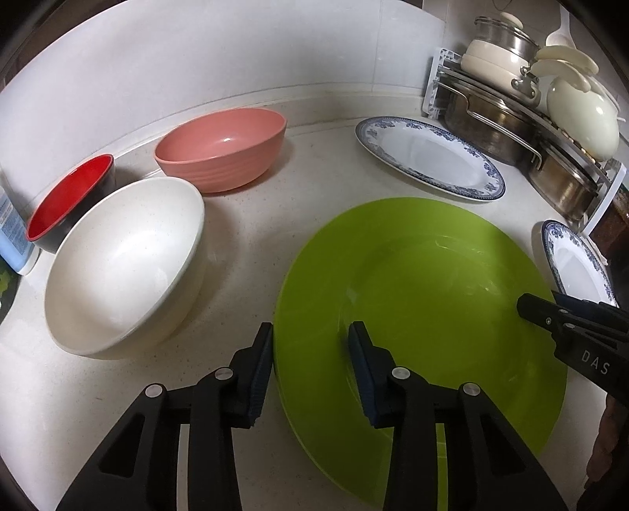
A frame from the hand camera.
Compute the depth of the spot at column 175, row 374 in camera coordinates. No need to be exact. 0.11 m
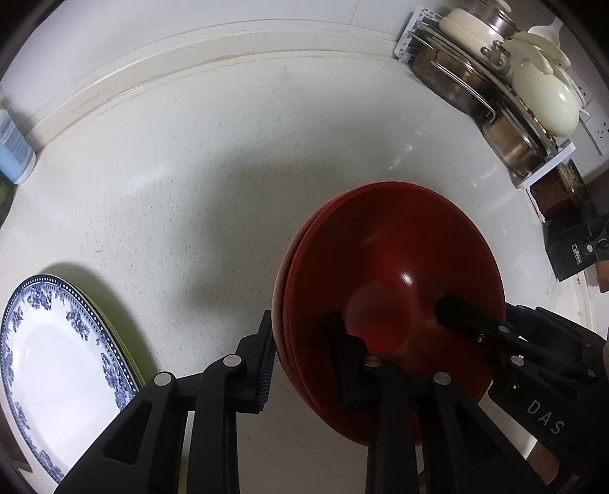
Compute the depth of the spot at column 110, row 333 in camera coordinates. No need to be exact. 0.10 m
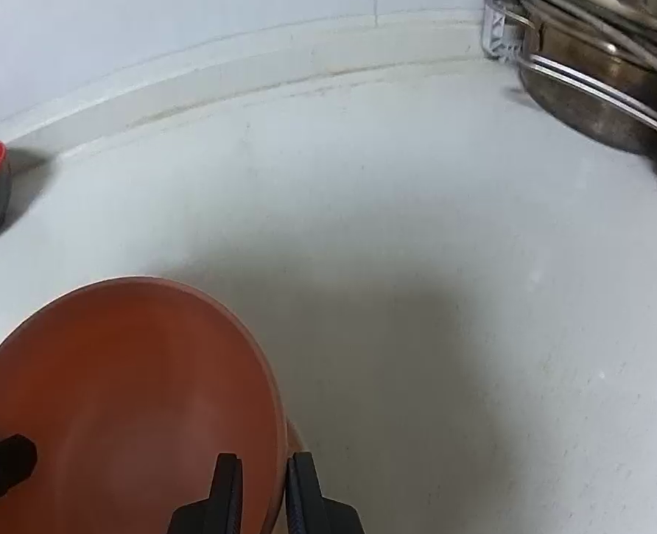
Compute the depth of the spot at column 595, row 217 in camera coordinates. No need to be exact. 0.31 m
